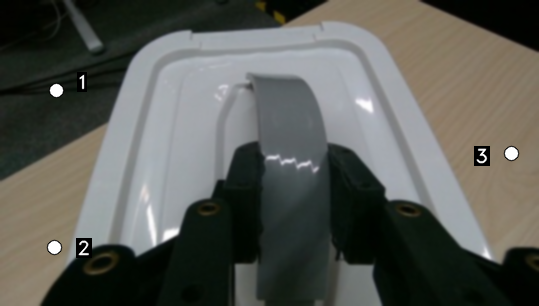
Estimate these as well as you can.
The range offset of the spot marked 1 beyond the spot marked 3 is 953 mm.
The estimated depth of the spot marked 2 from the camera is 245 mm.
